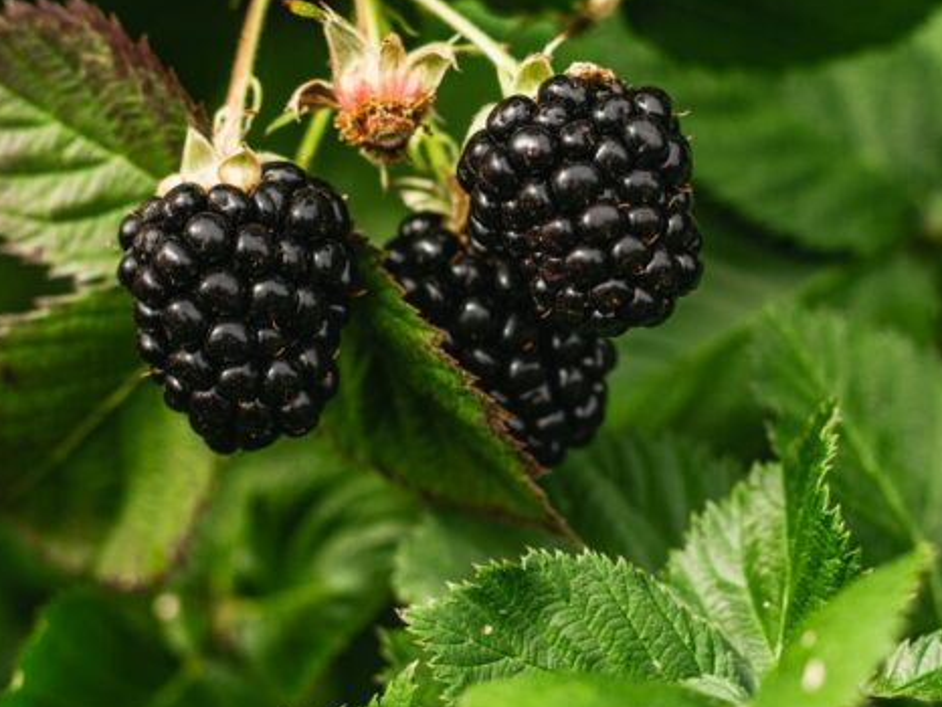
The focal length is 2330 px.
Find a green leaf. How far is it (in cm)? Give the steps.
Location: (571, 625)
Edges: (409, 613), (728, 645)
Apparent size = √((728 − 409)² + (645 − 613)²) = 321 px
True size ≈ 2.9 cm
Depth = focal length × true size / apparent size = 2330 × 2.9 / 321 = 21.0 cm
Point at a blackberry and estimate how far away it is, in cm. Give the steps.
Location: (241, 301)
Edges: (235, 186), (245, 447)
Apparent size = √((245 − 235)² + (447 − 186)²) = 261 px
True size ≈ 2.4 cm
Depth = focal length × true size / apparent size = 2330 × 2.4 / 261 = 21.4 cm
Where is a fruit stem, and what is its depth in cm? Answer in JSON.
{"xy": [251, 41], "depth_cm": 22.4}
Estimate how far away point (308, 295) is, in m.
0.210
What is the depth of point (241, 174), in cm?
21.6
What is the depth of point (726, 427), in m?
0.279
